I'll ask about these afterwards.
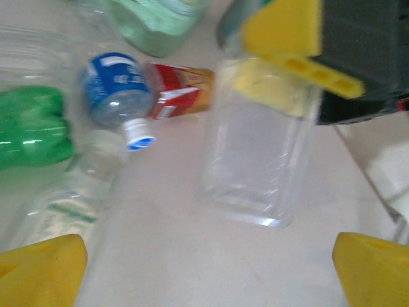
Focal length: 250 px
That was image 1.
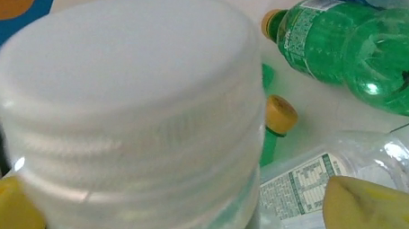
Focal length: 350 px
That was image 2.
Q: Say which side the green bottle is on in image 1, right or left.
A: left
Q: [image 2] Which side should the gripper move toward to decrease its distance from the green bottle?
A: right
